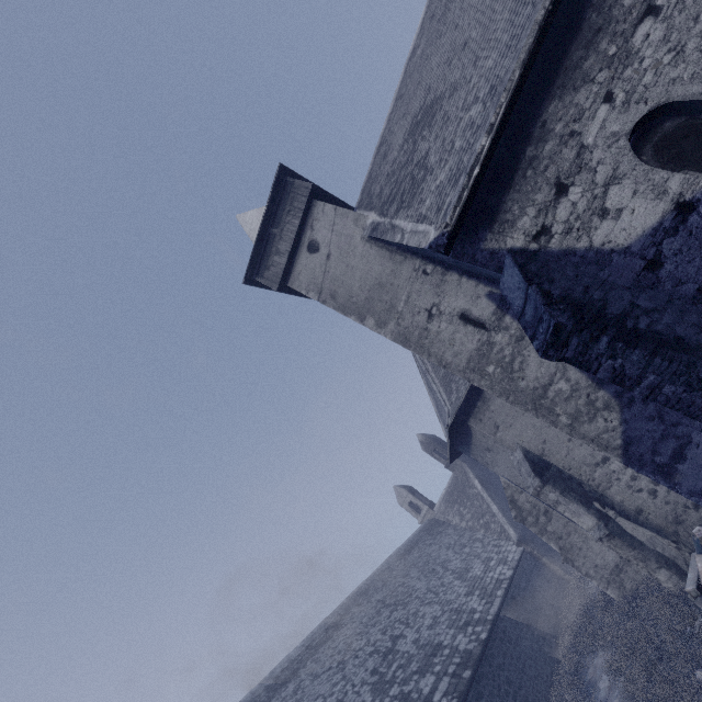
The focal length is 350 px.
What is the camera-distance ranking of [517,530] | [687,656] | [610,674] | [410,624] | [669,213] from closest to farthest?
[669,213] → [687,656] → [610,674] → [410,624] → [517,530]

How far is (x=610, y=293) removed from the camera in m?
4.79

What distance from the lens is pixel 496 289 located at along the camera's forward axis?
8305 millimetres

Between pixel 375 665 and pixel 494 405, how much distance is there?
11714mm

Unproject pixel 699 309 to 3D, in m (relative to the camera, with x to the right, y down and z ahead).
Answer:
(4.41, -0.52, 4.45)

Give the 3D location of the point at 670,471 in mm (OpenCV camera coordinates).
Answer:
(5861, 2201, 6434)

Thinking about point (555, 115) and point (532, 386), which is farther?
point (532, 386)

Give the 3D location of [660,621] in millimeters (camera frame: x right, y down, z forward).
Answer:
(7807, 6812, 8844)

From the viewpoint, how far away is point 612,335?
4.28 meters

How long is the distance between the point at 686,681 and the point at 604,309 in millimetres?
7938

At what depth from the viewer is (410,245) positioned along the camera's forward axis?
286 inches

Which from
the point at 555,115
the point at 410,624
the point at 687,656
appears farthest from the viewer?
the point at 410,624

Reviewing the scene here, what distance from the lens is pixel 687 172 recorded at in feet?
15.9

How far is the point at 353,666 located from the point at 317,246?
16952 millimetres

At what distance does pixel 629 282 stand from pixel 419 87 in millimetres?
8406

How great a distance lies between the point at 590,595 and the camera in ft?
48.6

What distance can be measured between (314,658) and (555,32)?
22483 millimetres

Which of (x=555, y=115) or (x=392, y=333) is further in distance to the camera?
(x=392, y=333)

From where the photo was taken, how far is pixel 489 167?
608cm

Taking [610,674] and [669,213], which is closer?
[669,213]

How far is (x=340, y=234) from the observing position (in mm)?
11148

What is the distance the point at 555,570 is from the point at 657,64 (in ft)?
74.0

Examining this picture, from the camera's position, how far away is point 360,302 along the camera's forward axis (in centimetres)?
1066
